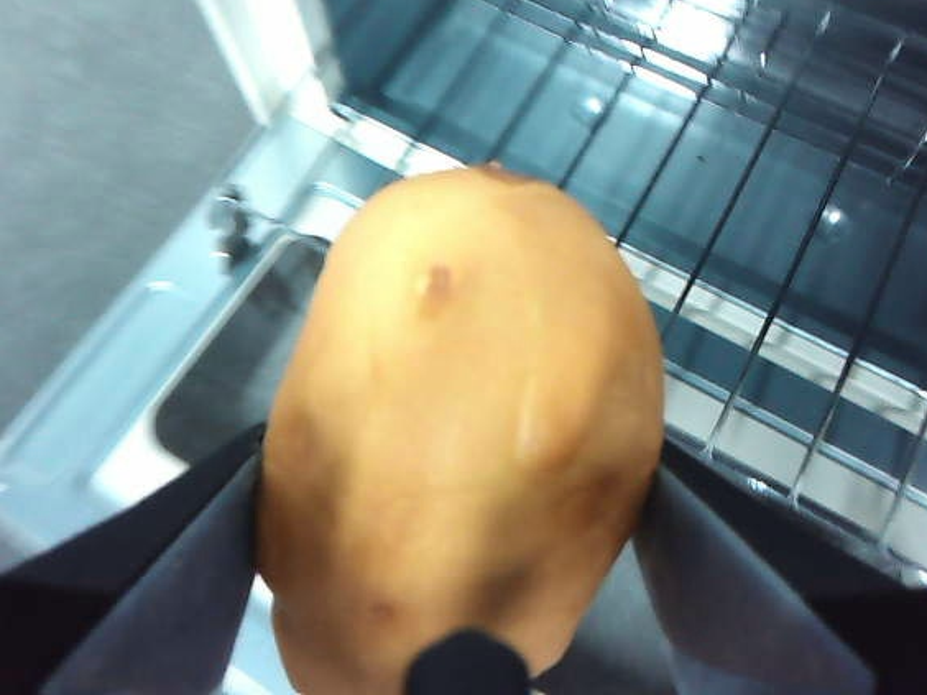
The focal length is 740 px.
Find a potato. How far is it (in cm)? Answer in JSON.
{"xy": [462, 452], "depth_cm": 8.6}
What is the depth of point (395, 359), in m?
0.089
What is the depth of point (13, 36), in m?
0.352
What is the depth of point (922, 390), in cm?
21.7
